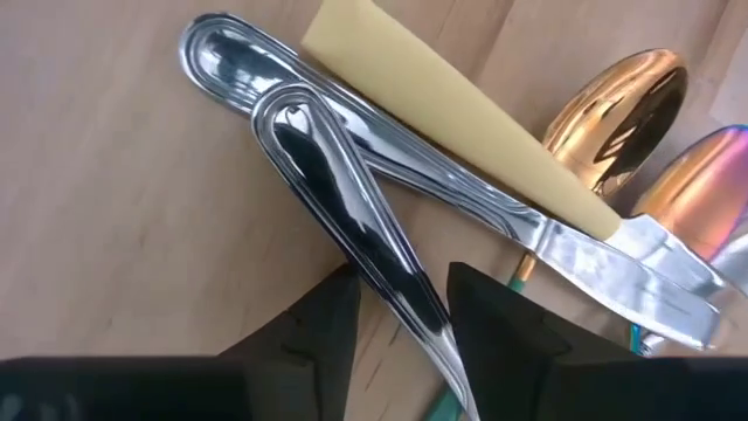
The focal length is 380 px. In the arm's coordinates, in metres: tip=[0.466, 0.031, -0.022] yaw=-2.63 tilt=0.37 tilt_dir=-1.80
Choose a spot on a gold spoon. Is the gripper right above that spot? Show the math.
Gold spoon: pixel (614, 107)
Spot straight below the gripper: (406, 277)
Gap right in the picture ≈ 0.042 m
Gap up in the picture ≈ 0.045 m
Picture right, in the arm's axes = (cos(yaw), sin(yaw)) = (cos(-2.63), sin(-2.63)) = (-0.872, -0.490)
Picture up, in the arm's axes = (-sin(yaw), cos(yaw)) = (0.490, -0.872)
Move = gap right · picture right + gap up · picture up = 0.042 · (-0.872, -0.490) + 0.045 · (0.490, -0.872) = (-0.015, -0.060) m
Target = tip + move = (0.466, 0.031) + (-0.015, -0.060) = (0.451, -0.029) m
Distance to move = √((-0.015)² + (-0.060)²) = 0.062 m
Lined up (within 0.02 m)? 0.062 ≥ 0.02, so no
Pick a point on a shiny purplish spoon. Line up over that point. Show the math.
Shiny purplish spoon: pixel (701, 176)
Spot straight below the gripper: (406, 277)
Gap right in the picture ≈ 0.070 m
Gap up in the picture ≈ 0.029 m
Picture right, in the arm's axes = (cos(yaw), sin(yaw)) = (cos(-2.63), sin(-2.63)) = (-0.872, -0.490)
Picture up, in the arm's axes = (-sin(yaw), cos(yaw)) = (0.490, -0.872)
Move = gap right · picture right + gap up · picture up = 0.070 · (-0.872, -0.490) + 0.029 · (0.490, -0.872) = (-0.047, -0.060) m
Target = tip + move = (0.466, 0.031) + (-0.047, -0.060) = (0.419, -0.029) m
Distance to move = √((-0.047)² + (-0.060)²) = 0.076 m
Lined up to begin with (within 0.02 m)? 0.076 ≥ 0.02, so no
